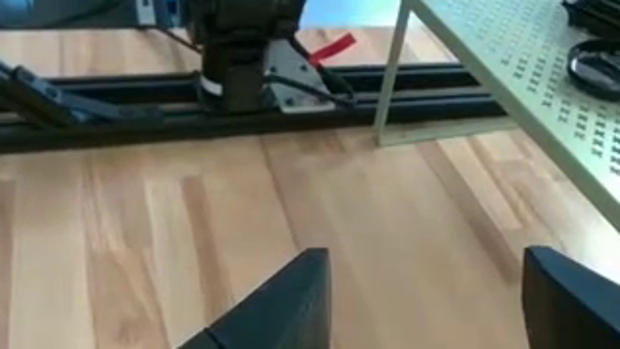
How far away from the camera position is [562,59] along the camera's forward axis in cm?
41.8

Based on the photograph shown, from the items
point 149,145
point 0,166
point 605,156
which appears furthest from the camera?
point 149,145

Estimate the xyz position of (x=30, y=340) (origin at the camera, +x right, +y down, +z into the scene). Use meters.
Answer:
(-0.161, 0.096, 0.387)

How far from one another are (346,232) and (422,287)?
7.2 cm

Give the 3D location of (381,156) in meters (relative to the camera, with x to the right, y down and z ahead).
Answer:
(0.065, -0.016, 0.557)

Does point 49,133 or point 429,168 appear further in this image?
point 429,168

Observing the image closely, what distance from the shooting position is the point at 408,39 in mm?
717

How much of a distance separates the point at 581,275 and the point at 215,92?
47.5 cm

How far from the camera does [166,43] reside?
65.5cm

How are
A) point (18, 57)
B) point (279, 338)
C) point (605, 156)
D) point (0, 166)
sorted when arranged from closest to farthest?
point (279, 338), point (605, 156), point (0, 166), point (18, 57)

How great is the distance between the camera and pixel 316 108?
0.57 meters

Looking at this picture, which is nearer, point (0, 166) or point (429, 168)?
point (0, 166)

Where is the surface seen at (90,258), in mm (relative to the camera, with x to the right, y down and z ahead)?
(-143, 56, 438)

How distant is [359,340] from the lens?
1.341 feet

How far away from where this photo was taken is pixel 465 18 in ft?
1.45

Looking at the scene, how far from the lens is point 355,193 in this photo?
51.7 centimetres

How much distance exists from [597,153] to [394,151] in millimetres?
245

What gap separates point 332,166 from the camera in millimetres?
540

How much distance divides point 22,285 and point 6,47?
11.45 inches

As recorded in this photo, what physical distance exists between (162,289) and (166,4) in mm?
1950

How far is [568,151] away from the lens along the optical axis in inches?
13.17

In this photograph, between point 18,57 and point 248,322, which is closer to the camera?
point 248,322

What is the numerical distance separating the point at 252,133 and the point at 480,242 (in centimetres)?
21.6
